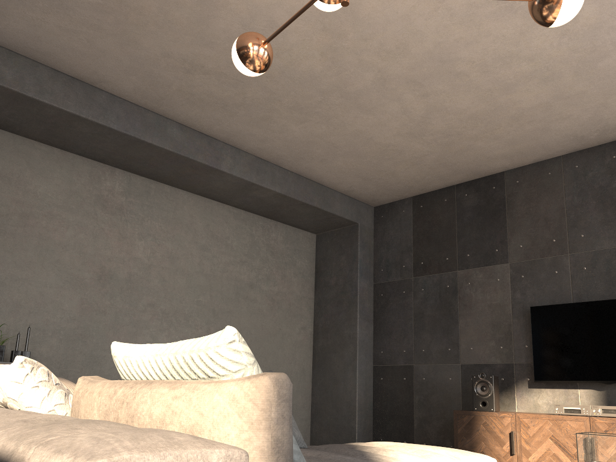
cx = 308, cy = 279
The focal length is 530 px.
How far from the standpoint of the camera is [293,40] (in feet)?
12.1

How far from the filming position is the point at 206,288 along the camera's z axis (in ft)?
18.9

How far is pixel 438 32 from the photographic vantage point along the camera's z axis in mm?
3568

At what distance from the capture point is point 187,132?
16.2ft

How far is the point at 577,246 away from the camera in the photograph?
502 centimetres

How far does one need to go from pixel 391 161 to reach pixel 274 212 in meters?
1.56

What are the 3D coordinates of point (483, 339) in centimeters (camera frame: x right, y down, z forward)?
(183, 62, 552)

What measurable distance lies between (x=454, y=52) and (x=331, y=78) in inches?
36.5

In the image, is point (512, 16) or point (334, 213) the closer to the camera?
point (512, 16)

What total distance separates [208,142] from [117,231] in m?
1.23

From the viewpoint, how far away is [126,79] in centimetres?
422

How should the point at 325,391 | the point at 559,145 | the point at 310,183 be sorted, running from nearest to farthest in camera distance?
1. the point at 559,145
2. the point at 310,183
3. the point at 325,391

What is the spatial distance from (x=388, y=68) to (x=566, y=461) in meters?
3.40

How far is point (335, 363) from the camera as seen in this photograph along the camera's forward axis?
6.50 meters

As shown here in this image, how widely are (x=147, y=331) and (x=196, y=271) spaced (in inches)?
34.0

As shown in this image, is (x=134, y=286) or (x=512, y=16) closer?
(x=512, y=16)

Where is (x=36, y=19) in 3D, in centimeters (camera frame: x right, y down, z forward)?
(-182, -174, 356)

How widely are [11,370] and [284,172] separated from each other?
4599 mm

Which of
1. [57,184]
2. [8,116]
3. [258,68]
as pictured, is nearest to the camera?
[258,68]

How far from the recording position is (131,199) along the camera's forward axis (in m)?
5.26

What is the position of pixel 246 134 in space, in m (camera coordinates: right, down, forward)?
(-0.59, -1.38, 5.06)

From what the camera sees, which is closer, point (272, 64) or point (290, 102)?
point (272, 64)

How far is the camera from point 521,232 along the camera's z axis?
5.43 meters
